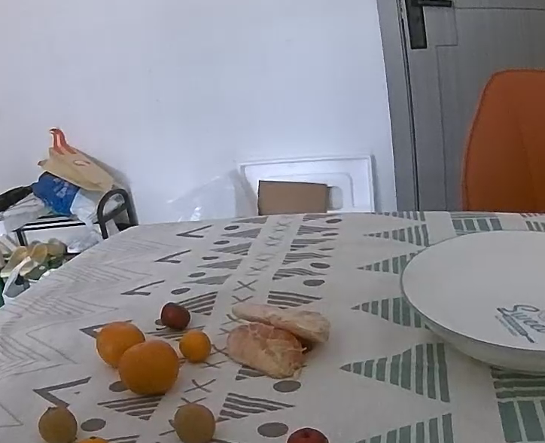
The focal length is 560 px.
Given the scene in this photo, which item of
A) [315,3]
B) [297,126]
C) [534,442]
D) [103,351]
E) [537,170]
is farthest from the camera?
[297,126]

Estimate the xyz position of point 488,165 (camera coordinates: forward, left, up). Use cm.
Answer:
(81.5, -32.8, 9.4)

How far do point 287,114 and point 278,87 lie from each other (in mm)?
96

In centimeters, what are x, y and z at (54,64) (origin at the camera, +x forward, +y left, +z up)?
(208.6, 85.2, 65.8)

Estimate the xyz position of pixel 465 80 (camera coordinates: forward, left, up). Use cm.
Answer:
(171.4, -61.9, 47.0)

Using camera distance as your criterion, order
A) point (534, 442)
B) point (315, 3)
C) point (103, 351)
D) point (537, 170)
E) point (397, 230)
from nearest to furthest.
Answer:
point (534, 442) → point (103, 351) → point (397, 230) → point (537, 170) → point (315, 3)

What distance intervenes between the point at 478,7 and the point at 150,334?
1.60 metres

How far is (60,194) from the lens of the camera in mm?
2002

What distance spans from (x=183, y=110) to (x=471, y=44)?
1025 millimetres

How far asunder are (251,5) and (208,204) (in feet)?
2.31

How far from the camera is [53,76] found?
6.913 feet

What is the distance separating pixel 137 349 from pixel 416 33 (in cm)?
160.3

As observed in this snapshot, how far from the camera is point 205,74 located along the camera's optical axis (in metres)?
1.95

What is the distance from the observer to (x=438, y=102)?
1.76 m

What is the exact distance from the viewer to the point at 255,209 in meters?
1.98

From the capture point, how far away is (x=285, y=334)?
1.319ft

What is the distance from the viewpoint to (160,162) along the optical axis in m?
2.10

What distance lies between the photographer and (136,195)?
7.140 ft

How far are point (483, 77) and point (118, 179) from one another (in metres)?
1.40

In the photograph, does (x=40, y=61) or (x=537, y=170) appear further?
(x=40, y=61)

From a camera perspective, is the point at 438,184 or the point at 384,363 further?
the point at 438,184

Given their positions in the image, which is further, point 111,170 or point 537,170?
point 111,170

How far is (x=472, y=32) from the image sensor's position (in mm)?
1656
